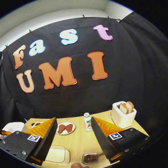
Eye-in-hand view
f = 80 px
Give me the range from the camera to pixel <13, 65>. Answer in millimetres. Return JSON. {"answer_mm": 657}
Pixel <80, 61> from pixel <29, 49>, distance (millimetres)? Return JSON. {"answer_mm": 664}
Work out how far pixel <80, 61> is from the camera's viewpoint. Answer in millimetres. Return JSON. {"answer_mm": 698}
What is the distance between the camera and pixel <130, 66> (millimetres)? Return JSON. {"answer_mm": 716}
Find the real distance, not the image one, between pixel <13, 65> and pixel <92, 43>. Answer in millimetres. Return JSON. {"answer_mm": 1081}
